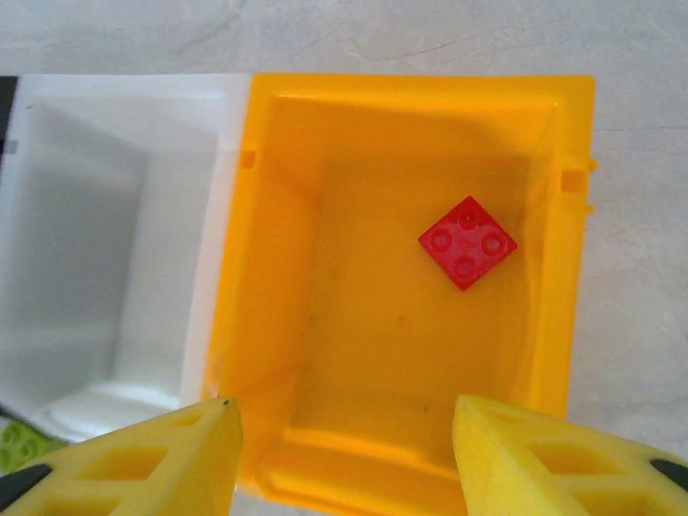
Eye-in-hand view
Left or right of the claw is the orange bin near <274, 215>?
With the gripper as reference, the orange bin near <274, 215> sits to the left.

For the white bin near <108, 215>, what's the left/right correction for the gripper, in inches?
To line the gripper up with the white bin near <108, 215>, it needs to move 5.3 inches left.

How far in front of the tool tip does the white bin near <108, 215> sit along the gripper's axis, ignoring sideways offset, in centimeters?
Looking down the gripper's axis, the fingertips are behind the white bin near <108, 215> by 15.8 centimeters.

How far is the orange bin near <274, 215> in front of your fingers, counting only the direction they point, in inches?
To be level with the orange bin near <274, 215>, the gripper must still advance 3.7 inches.

